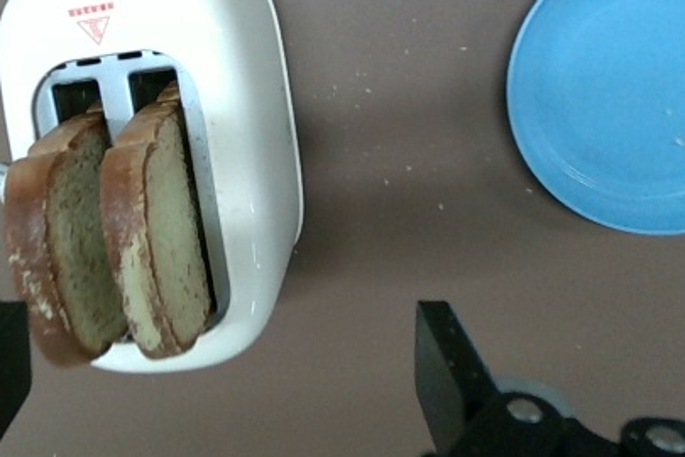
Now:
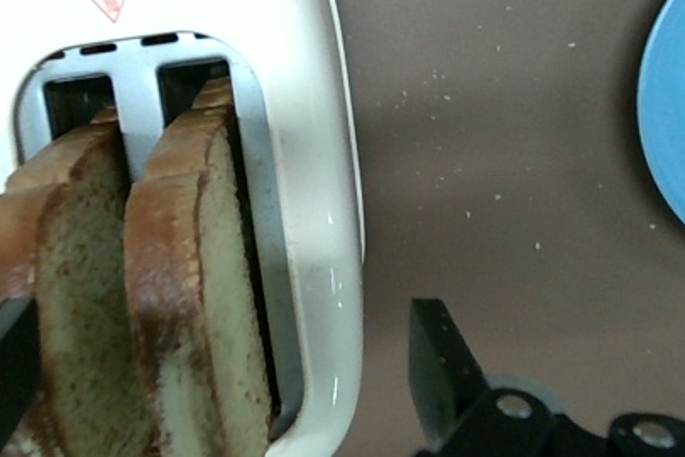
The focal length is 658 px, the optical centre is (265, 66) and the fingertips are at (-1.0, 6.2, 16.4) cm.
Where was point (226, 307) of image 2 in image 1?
[170, 231]
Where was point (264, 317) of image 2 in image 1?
[205, 246]
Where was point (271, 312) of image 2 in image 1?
[210, 243]
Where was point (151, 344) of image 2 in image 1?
[115, 243]
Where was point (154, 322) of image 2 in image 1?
[117, 230]
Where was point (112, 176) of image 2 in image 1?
[99, 148]
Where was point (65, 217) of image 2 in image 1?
[66, 172]
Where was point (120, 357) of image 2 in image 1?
[105, 268]
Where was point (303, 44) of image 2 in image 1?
[226, 59]
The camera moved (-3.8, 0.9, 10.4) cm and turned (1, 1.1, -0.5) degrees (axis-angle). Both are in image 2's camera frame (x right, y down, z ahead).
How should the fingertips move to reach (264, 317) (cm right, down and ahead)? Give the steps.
In image 1: (205, 246)
Lens distortion: small
Without the rotation = (205, 246) rotated by (-1, -1.1, 0.5) degrees = (190, 258)
Parallax in x = 190 - 264 = -74 px
Pixels from centre = 190 - 265 = -75 px
Depth = (focal length · move right - pixels from centre · move ahead) / parallax = (658 · (-3.8) - (-75) · 10.4) / (-74) = (-2500.4 - (-780)) / (-74) = -1720.4 / (-74) = 23.2 cm
Right of the camera = (x - centre x) · depth / focal length = (264 - 265) · 23.2 / 658 = 0.0 cm
Down from the camera = (y - centre y) · depth / focal length = (317 - 66) · 23.2 / 658 = 8.8 cm
Offset = (right, down, depth) - fingertips = (0.0, 8.8, 23.2) - (-1.0, 6.2, 16.4) = (1.0, 2.6, 6.8) cm
Between the fingers? no
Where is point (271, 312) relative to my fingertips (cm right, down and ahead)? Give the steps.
In image 1: (210, 243)
Lens distortion: small
Without the rotation = (210, 243) rotated by (-1, -1.1, 0.5) degrees = (195, 255)
Parallax in x = 195 - 271 = -76 px
Pixels from centre = 195 - 265 = -70 px
Depth = (focal length · move right - pixels from centre · move ahead) / parallax = (658 · (-3.8) - (-70) · 10.4) / (-76) = (-2500.4 - (-728)) / (-76) = -1772.4 / (-76) = 23.3 cm
Right of the camera = (x - centre x) · depth / focal length = (271 - 265) · 23.3 / 658 = 0.2 cm
Down from the camera = (y - centre y) · depth / focal length = (312 - 66) · 23.3 / 658 = 8.7 cm
Offset = (right, down, depth) - fingertips = (0.2, 8.7, 23.3) - (-1.0, 6.2, 16.4) = (1.2, 2.5, 6.9) cm
Between the fingers? no
